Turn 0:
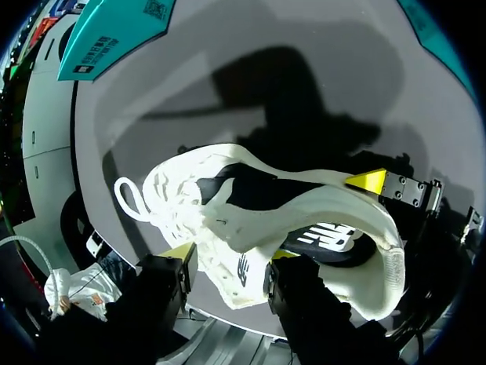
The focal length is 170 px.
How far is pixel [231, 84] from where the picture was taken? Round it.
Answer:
approx. 17 cm
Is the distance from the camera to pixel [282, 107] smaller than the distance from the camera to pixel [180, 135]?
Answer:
yep
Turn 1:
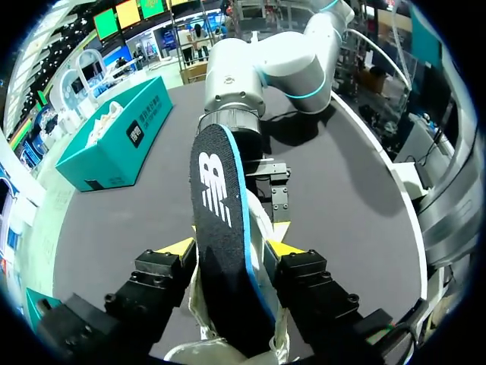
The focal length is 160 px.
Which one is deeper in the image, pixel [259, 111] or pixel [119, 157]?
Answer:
pixel [119, 157]
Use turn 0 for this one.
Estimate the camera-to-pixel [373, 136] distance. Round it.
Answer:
approx. 13 cm
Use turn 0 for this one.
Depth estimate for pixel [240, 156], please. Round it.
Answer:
approx. 17 cm
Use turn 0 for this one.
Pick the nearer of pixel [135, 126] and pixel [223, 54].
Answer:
pixel [223, 54]
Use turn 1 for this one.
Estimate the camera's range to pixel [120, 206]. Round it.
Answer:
approx. 29 cm
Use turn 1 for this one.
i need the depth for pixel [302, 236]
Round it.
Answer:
approx. 22 cm
